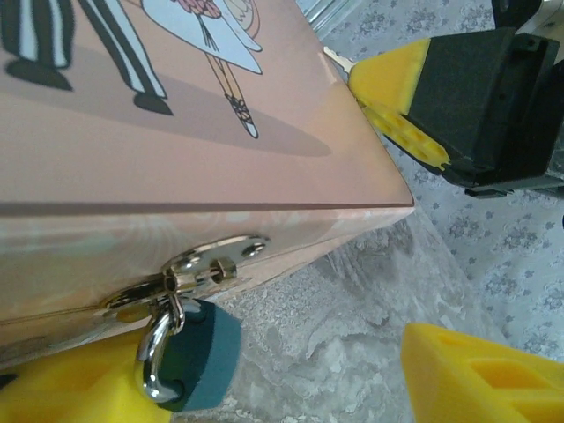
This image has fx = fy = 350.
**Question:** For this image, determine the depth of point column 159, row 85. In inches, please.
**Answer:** Approximately 2.6 in

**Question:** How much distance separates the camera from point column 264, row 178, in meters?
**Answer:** Approximately 0.076 m

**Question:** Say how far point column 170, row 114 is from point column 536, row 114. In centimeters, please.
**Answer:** Approximately 15.0 cm

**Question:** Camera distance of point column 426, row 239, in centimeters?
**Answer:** Approximately 49.9 cm

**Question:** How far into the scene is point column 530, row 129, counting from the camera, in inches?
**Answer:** Approximately 5.6 in

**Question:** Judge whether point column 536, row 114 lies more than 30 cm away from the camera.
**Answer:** Nope

